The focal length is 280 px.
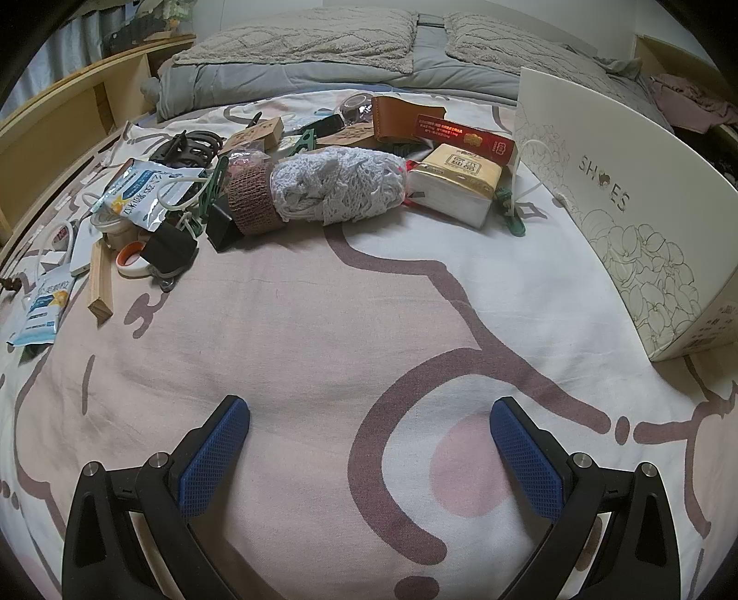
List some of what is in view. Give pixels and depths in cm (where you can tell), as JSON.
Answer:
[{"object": "tissue pack", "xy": [457, 185], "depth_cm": 15.2}, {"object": "white shoe box", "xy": [637, 213]}, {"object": "crochet-wrapped roll", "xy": [323, 189], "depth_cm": 13.9}]

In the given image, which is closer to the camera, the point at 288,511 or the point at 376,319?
the point at 288,511

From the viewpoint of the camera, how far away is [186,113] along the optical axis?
1.693ft

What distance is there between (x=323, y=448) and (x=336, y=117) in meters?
0.303

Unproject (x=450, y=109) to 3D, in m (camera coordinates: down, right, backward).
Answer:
(-0.301, 0.114, -0.321)

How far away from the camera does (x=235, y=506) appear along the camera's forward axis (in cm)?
7.3

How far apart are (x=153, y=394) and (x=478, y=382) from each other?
0.451 feet

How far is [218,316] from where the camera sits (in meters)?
0.122

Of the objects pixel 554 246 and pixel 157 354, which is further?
pixel 554 246

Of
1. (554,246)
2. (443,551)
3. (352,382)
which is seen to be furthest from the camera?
(554,246)

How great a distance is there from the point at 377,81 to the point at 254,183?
2.138 feet

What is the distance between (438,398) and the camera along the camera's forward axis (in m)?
0.100

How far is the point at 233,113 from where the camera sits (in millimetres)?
332

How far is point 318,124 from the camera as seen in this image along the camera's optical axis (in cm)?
24.3

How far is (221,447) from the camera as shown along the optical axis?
0.249 ft

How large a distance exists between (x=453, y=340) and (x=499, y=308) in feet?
0.105

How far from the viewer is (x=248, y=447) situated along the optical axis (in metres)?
0.087

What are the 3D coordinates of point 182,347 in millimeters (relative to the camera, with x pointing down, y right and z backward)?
(14, -87, -111)
